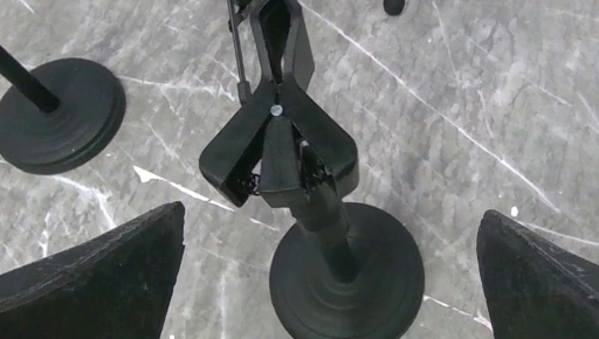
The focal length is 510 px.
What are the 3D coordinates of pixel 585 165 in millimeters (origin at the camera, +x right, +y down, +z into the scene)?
(218, -3, 364)

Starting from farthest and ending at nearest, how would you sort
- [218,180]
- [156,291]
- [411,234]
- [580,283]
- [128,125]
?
1. [128,125]
2. [411,234]
3. [218,180]
4. [156,291]
5. [580,283]

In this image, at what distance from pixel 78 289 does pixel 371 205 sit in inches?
11.91

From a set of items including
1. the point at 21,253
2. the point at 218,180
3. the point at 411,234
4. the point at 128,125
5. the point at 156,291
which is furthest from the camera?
the point at 128,125

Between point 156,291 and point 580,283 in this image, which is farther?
point 156,291

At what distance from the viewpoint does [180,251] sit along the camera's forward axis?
0.507 feet

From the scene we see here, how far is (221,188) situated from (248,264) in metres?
0.23

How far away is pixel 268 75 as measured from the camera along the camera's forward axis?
0.566ft

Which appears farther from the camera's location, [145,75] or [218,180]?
[145,75]

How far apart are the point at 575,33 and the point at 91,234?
438mm

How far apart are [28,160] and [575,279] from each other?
17.71 inches

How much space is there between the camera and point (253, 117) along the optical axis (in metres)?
0.17

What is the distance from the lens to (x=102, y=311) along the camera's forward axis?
106mm

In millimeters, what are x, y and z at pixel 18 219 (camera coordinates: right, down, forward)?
(-230, 41, 438)

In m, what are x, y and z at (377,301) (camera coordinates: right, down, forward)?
(0.053, 0.088, 0.337)

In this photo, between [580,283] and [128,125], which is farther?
[128,125]

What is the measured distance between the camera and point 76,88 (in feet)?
1.53

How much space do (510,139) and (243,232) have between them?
0.22 m

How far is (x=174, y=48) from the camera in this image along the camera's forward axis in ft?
1.60

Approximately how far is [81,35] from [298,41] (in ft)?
1.34

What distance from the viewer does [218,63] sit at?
1.547 ft

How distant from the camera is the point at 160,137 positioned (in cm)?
44.8

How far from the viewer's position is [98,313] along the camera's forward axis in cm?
10.4
